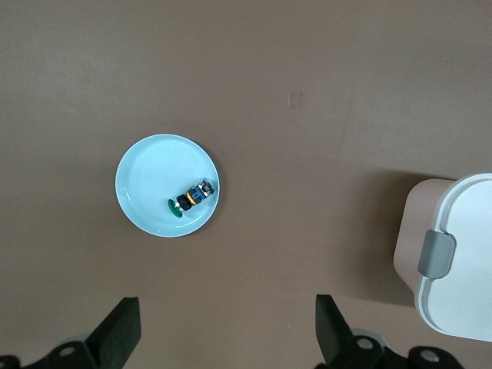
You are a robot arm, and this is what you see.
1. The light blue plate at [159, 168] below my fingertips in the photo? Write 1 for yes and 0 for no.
0
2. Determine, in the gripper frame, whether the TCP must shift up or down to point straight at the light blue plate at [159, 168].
up
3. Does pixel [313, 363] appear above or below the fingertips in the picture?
below
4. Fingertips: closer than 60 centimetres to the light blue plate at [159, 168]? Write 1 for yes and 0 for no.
1
